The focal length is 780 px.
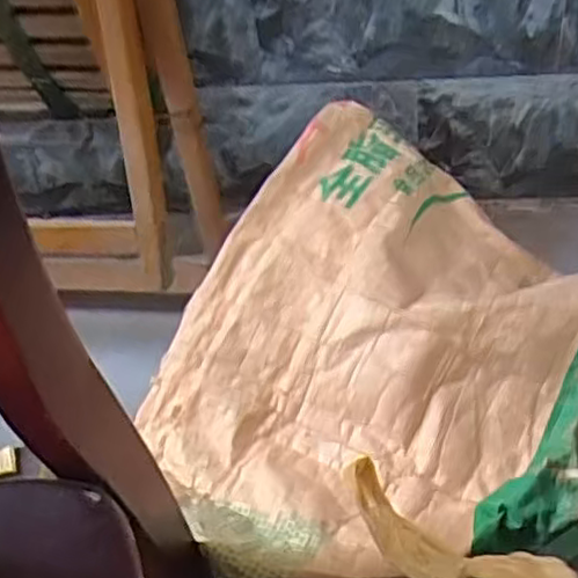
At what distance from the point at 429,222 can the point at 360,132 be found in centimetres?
10.8

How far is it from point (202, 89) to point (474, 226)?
0.479 metres

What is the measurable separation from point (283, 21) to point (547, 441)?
2.143 feet

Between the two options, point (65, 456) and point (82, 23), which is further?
point (82, 23)

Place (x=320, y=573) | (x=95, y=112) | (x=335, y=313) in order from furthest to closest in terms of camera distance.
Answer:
(x=95, y=112)
(x=335, y=313)
(x=320, y=573)

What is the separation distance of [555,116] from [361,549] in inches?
32.95

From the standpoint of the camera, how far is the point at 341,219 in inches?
28.40

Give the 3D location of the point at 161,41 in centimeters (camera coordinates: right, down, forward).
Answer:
(-13.2, -26.3, 91.6)

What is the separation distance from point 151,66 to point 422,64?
1.212 ft

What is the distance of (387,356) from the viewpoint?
0.648m

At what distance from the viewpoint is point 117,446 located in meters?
0.440

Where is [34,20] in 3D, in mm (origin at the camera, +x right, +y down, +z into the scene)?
(-256, -271, 895)

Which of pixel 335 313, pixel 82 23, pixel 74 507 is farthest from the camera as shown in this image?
pixel 82 23

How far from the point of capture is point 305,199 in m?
0.749

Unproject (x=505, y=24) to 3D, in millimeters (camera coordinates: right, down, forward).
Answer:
(296, -353, 1078)

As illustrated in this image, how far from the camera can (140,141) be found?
90.5cm

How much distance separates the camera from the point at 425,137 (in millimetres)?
1165

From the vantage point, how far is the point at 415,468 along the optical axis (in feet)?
2.036

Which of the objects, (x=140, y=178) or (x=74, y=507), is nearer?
(x=74, y=507)

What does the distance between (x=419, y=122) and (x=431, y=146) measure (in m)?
0.050

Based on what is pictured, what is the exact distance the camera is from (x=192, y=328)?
72.0 cm

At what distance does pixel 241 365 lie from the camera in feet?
2.298
